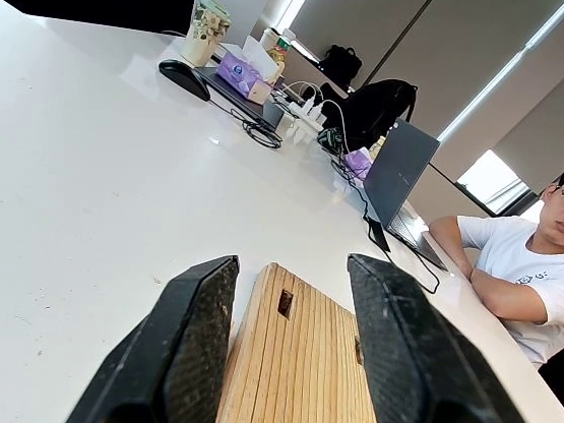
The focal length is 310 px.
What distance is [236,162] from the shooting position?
0.515m

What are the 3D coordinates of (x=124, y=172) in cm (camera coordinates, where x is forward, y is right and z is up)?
(30.8, -15.3, 3.7)

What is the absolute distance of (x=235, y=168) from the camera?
1.611 ft

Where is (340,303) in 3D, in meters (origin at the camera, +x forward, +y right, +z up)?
(0.363, 0.072, -0.112)

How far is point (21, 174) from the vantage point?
0.755ft

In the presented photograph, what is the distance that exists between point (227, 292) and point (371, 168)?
39.11 inches

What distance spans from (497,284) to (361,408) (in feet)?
2.789

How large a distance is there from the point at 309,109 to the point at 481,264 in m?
0.884

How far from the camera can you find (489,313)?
2.606 ft

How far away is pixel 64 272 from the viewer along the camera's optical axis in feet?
0.622

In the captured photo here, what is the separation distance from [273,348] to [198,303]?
6.48 inches

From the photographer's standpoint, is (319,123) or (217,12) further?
(319,123)

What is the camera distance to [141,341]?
0.059 m

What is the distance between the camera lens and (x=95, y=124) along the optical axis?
1.119 feet

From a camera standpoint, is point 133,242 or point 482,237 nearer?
point 133,242

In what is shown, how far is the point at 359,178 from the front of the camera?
3.605 feet

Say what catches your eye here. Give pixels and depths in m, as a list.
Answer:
- seat board [296,387]: 0.197 m

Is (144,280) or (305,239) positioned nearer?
(144,280)
